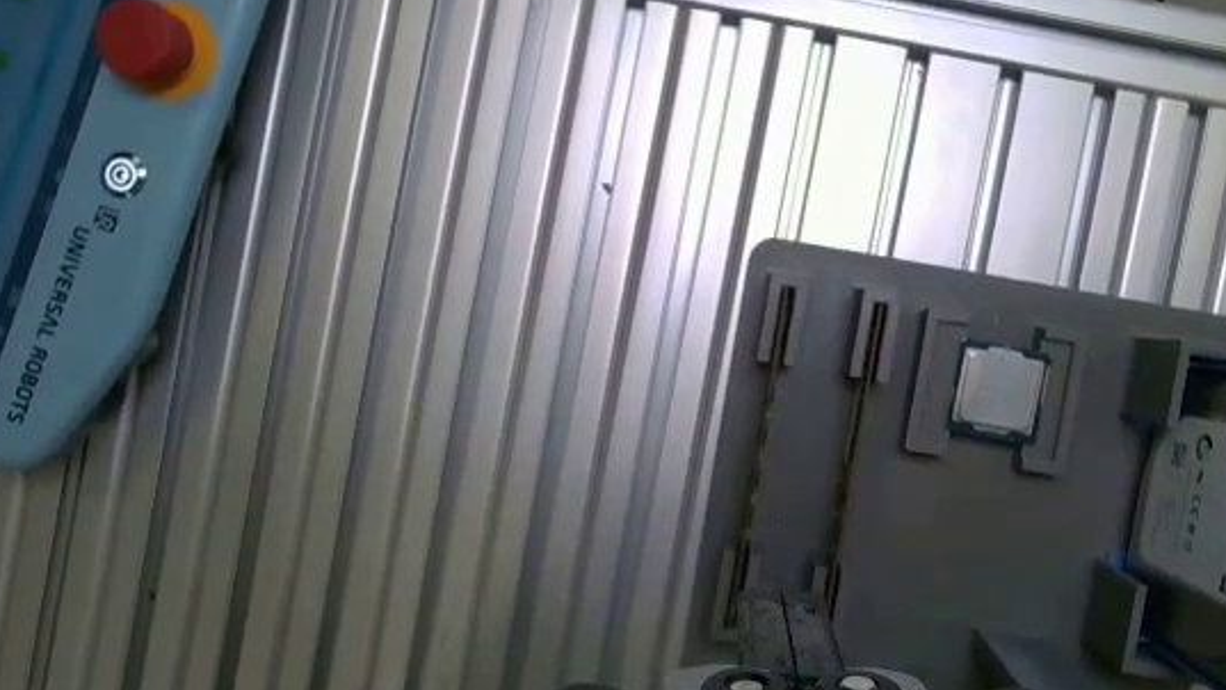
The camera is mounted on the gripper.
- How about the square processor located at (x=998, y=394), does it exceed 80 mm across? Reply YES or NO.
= NO
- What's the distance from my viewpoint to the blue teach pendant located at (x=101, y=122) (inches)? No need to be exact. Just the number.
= 13
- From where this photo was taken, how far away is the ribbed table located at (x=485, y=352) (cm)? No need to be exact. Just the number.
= 38
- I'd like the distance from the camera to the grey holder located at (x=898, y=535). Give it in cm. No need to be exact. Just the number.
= 37
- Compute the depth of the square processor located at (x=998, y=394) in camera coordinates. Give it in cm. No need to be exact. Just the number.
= 35
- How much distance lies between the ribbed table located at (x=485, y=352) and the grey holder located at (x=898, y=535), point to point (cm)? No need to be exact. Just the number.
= 19
